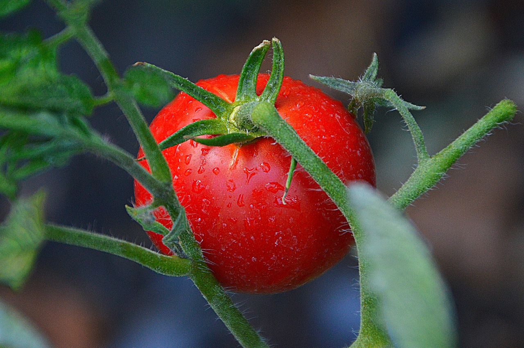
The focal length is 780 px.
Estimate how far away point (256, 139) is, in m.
0.218
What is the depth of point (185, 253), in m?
0.214
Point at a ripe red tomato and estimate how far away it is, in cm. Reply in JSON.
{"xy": [258, 189], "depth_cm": 21.2}
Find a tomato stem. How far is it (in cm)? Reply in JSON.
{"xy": [339, 200], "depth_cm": 20.0}
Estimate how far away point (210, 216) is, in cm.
21.5
